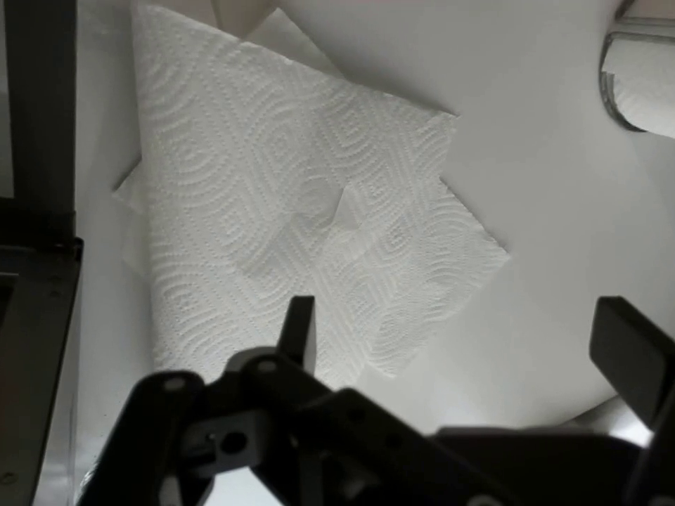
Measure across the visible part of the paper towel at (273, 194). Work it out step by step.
True size ≈ 21.5 cm
Opposite edges: (144, 200), (447, 187)
Size in pixels = √((447 − 144)² + (200 − 187)²) = 303 px
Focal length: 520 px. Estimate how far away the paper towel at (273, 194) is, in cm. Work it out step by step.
Distance = focal length × true size ÷ size in pixels = 520 × 21.5 ÷ 303 = 36.9 cm
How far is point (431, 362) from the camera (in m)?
0.47
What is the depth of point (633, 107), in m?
0.39
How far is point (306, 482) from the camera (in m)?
0.10
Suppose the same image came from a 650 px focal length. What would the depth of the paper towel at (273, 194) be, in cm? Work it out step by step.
Distance = focal length × true size ÷ size in pixels = 650 × 21.5 ÷ 303 = 46.1 cm
